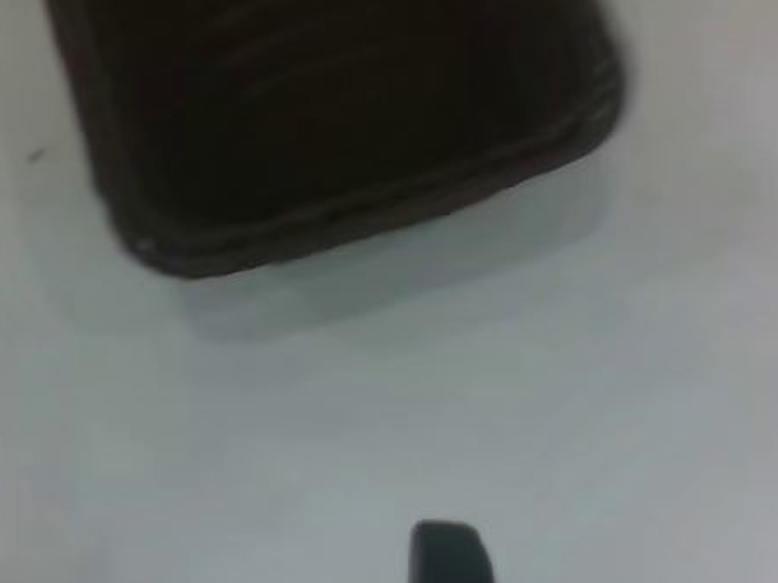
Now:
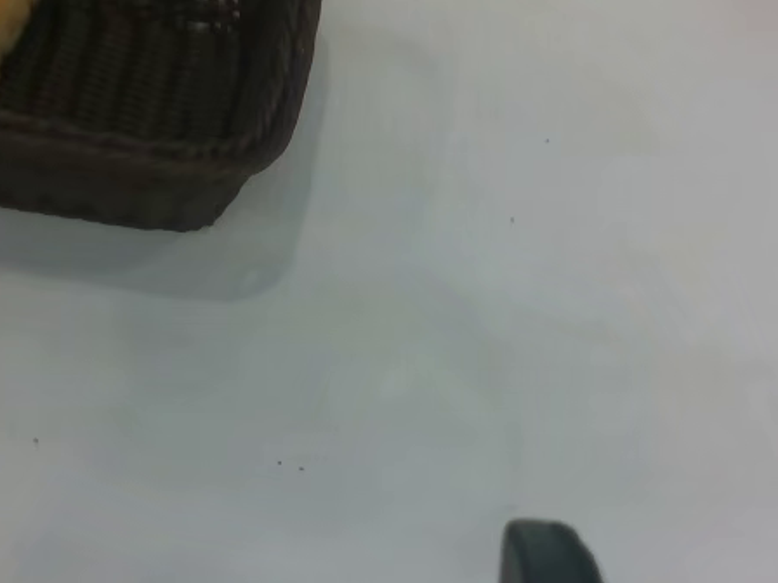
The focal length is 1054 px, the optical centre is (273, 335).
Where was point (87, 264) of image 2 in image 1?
[155, 288]
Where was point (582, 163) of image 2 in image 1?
[699, 41]
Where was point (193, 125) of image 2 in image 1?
[235, 94]
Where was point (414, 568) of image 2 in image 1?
[559, 582]
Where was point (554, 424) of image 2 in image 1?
[697, 389]
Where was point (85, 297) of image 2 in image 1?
[161, 327]
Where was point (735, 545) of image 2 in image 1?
out of view
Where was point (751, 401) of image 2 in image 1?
out of view
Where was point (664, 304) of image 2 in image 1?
out of view
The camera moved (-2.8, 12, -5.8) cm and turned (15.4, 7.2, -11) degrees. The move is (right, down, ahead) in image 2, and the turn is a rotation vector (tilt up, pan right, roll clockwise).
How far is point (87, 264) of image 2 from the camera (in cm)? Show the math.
Same point in image 1: (155, 288)
Lens distortion: small
Without the rotation = (155, 288) rotated by (-15.4, -7.2, 11) degrees = (-2, 540)
Shift in y = 540 - 264 = 276 px
Pixels from centre = 540 - 335 = 205 px
Depth = (focal length * move down - pixels from centre * move ahead) / shift = (1054 * 12 - 205 * (-5.8)) / 276 = (12648 - (-1189)) / 276 = 13837 / 276 = 50.1 cm
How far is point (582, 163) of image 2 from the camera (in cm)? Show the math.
Same point in image 1: (699, 41)
Lens distortion: small
Without the rotation = (699, 41) rotated by (-15.4, -7.2, 11) degrees = (561, 404)
Shift in y = 404 - 163 = 241 px
Pixels from centre = 404 - 335 = 69 px
Depth = (focal length * move down - pixels from centre * move ahead) / shift = (1054 * 12 - 69 * (-5.8)) / 241 = (12648 - (-400.2)) / 241 = 13048.2 / 241 = 54.1 cm
